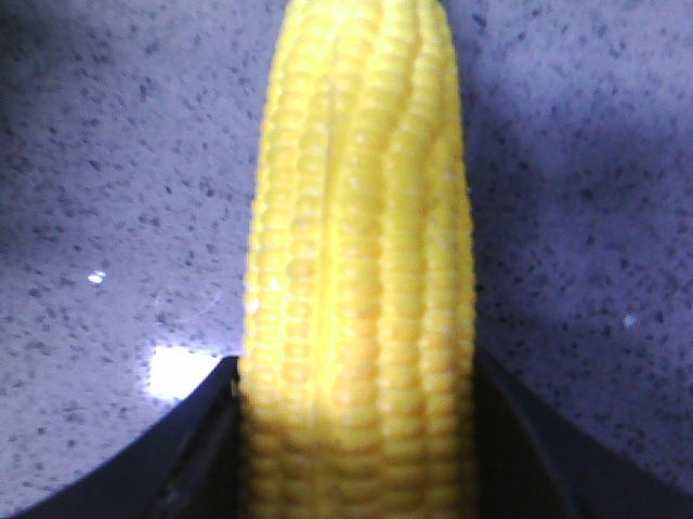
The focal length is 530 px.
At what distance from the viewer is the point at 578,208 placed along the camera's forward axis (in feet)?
0.454

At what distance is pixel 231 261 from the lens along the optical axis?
15.2 cm

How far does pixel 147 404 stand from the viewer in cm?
15.2

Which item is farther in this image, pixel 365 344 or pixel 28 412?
pixel 28 412

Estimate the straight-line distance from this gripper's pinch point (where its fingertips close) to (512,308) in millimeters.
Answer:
49

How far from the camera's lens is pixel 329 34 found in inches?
3.86

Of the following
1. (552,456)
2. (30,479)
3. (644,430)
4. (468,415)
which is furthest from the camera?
(30,479)

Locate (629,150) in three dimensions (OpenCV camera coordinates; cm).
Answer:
(7.3, -2.5, 13.8)

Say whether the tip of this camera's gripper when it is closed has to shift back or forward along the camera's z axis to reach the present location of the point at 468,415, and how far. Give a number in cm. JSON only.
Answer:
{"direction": "back", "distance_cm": 2.6}

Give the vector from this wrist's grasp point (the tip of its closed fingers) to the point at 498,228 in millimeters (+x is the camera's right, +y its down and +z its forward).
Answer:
(38, -37, 24)

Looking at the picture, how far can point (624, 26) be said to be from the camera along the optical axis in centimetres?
14.1

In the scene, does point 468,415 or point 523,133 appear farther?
point 523,133

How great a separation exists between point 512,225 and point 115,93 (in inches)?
4.85

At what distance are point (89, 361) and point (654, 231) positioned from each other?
0.518 ft

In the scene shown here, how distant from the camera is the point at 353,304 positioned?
85 millimetres

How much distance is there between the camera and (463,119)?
145 mm

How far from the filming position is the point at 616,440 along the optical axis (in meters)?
0.132

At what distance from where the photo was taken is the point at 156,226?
157 mm

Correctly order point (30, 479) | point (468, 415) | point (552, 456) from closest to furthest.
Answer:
point (552, 456) → point (468, 415) → point (30, 479)

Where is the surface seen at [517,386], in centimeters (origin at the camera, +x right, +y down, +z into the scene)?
(2.8, 2.2, 8.6)

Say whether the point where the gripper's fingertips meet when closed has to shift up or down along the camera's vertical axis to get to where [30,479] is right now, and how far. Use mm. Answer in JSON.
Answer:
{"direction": "down", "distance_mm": 36}

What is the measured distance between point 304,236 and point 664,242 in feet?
0.320

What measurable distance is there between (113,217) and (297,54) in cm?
8.9

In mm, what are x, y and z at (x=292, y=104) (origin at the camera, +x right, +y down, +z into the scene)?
(-9, -26, 97)

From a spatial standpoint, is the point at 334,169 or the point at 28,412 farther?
the point at 28,412

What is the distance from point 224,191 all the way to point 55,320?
0.064 meters
